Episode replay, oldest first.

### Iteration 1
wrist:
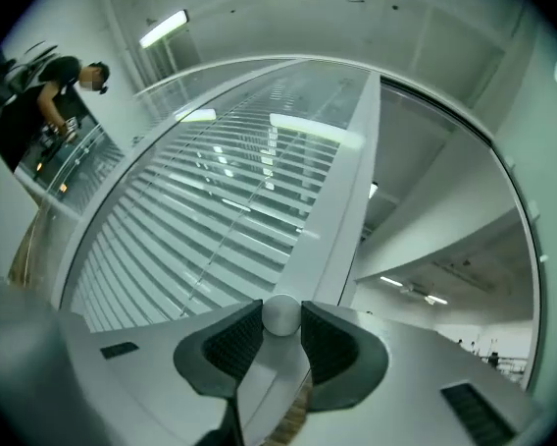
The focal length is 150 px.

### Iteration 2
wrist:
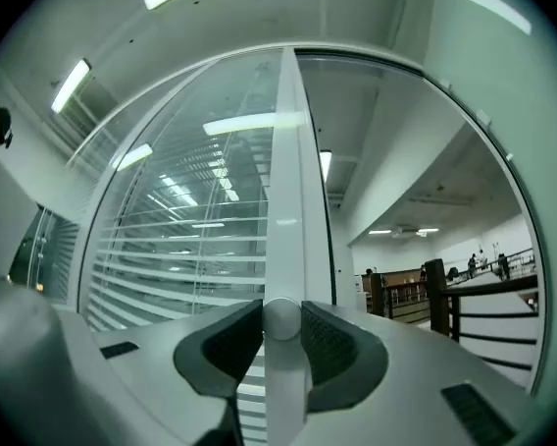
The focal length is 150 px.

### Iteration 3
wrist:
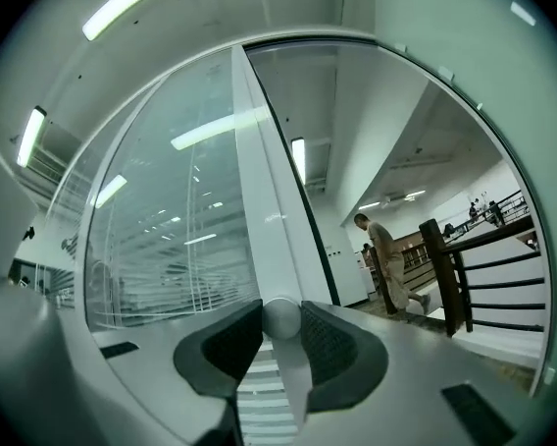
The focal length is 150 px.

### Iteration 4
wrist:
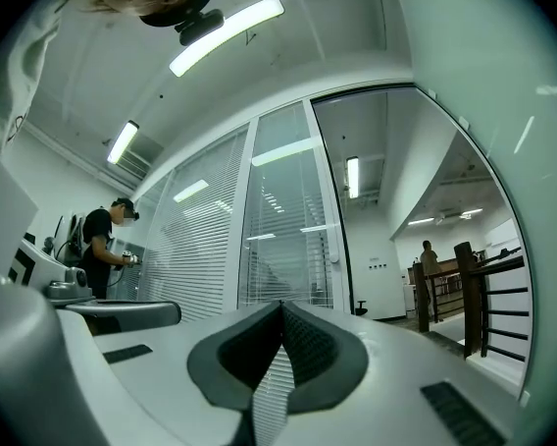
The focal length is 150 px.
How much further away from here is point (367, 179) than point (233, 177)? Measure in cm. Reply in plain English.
Approximately 249.5cm.

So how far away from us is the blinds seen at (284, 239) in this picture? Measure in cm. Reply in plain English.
It's about 59.3cm away.

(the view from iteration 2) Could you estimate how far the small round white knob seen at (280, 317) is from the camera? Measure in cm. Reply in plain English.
The camera is 10.3cm from the small round white knob seen at (280, 317).

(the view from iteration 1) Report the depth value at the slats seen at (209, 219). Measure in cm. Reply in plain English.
Its depth is about 17.4cm.

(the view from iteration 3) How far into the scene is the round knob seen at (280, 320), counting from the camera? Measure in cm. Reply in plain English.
The depth is 10.3cm.

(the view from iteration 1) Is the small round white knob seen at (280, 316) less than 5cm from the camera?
no

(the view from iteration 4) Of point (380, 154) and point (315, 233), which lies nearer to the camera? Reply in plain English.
Point (315, 233) is closer to the camera.

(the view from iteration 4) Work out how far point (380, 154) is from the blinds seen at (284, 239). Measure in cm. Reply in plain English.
About 345.6cm apart.

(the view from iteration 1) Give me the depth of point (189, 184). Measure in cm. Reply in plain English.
The depth is 20.6cm.

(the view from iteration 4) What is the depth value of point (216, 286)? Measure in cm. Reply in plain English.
63.9cm or so.

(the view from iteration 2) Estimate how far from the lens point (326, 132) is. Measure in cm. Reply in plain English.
Around 242.9cm.

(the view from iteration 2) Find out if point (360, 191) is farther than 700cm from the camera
no

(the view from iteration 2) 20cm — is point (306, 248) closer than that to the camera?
yes

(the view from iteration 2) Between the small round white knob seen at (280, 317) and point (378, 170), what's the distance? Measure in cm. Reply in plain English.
Estimated: 278.0cm.

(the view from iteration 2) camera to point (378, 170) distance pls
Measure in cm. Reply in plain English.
212.4cm from the camera.

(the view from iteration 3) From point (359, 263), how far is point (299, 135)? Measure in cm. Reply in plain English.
That's roughly 331.0cm.

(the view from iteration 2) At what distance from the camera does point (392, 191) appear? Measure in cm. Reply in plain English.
177.7cm from the camera.

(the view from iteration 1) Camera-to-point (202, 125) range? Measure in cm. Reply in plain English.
I'd say 29.1cm.

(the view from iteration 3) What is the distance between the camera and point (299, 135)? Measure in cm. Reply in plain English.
Its depth is about 270.1cm.

